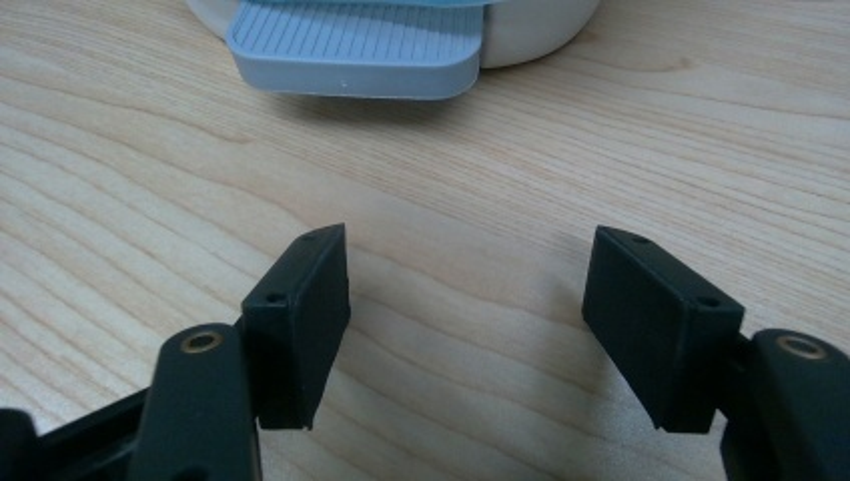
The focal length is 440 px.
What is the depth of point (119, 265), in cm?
11.6
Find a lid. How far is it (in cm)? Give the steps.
Pixel: (379, 51)
Opposite edges: (229, 47), (477, 53)
Apparent size = √((477 - 229)² + (53 - 47)²) = 248 px
Actual size ≈ 6.2 cm
Depth = focal length × actual size / apparent size = 440 × 6.2 / 248 = 11.0 cm
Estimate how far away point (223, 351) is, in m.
0.062
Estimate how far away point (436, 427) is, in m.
0.097
